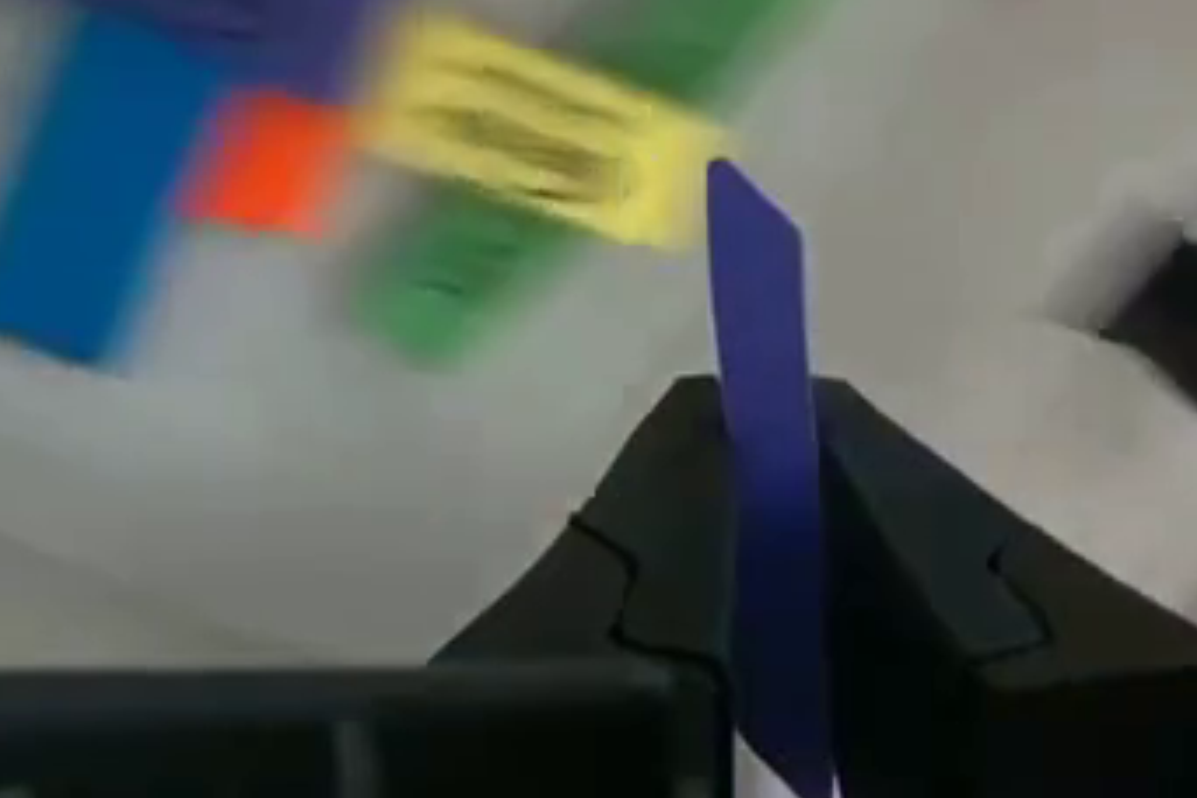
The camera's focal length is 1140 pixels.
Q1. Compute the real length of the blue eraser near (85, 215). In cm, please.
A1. 4.8

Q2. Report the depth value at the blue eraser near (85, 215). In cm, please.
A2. 15.6

